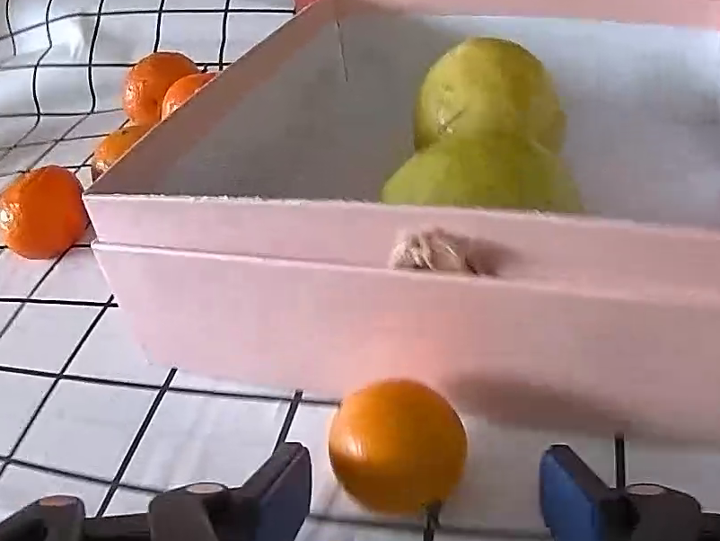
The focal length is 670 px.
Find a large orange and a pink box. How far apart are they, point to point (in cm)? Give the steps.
Large orange: at (397, 441), depth ≈ 13.4 cm
Pink box: at (666, 312), depth ≈ 14.4 cm
Offset in the image plane ≈ 6.5 cm
Depth offset = 14.4 - 13.4 = 1.0 cm
Straight-line distance = √(offset in the image plane² + depth offset²) = √(6.5² + 1.0²) = 6.6 cm
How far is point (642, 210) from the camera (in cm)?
25.6
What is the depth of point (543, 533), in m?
0.158
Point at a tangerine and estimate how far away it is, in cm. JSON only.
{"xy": [43, 218], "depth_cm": 26.4}
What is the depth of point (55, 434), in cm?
19.6
